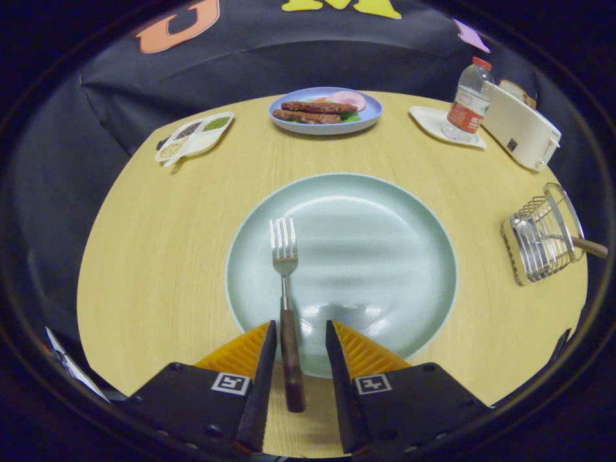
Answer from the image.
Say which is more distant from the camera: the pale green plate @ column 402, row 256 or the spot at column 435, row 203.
the spot at column 435, row 203

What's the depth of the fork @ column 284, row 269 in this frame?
approximately 7.3 inches

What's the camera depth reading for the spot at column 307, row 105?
approximately 11.3 inches

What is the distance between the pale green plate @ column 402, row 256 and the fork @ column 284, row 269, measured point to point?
approximately 4.4 inches

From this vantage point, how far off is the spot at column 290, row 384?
approximately 3.9 inches

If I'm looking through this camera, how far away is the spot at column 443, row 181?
approximately 9.0 inches

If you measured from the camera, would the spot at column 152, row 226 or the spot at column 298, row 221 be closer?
the spot at column 298, row 221

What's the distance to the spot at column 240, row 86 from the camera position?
approximately 17.0 inches

